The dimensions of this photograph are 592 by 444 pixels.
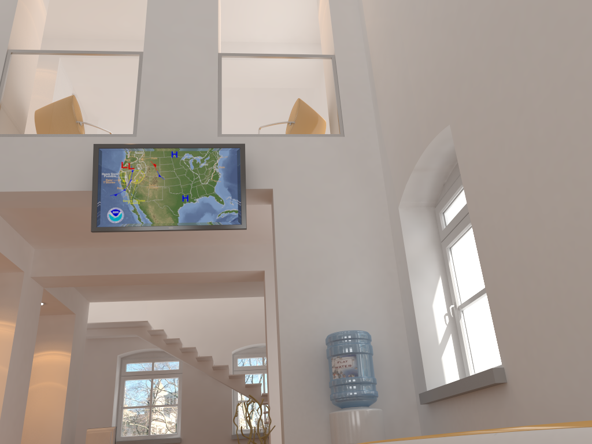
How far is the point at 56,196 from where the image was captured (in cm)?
489

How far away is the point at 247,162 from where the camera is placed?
201 inches

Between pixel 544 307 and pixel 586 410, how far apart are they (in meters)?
0.48

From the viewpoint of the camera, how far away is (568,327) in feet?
7.44

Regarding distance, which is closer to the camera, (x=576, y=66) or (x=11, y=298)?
(x=576, y=66)

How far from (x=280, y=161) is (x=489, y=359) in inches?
103

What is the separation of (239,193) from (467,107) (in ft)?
7.52

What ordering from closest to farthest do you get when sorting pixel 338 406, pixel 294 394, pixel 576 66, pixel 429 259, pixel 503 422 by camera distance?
pixel 576 66
pixel 503 422
pixel 338 406
pixel 294 394
pixel 429 259

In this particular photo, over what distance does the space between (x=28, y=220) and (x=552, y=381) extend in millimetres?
5924

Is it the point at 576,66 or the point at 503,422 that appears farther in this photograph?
the point at 503,422

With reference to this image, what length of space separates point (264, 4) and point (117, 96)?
3633mm

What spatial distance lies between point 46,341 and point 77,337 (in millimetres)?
495

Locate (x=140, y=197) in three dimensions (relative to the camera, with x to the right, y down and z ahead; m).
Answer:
(-1.43, -0.22, 4.69)

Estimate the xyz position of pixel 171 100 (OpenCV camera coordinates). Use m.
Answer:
(-1.29, -1.26, 5.33)

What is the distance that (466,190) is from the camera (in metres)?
3.26

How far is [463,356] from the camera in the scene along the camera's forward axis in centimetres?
412

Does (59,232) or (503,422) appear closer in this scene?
(503,422)

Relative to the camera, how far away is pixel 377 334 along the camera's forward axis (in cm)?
450

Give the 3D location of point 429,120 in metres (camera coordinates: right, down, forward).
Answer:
(1.01, -0.77, 3.88)

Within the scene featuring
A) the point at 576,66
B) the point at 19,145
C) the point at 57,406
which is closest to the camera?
the point at 576,66

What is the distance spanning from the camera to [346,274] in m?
4.70

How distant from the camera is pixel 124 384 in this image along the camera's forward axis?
1046 centimetres

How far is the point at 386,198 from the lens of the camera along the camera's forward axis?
200 inches
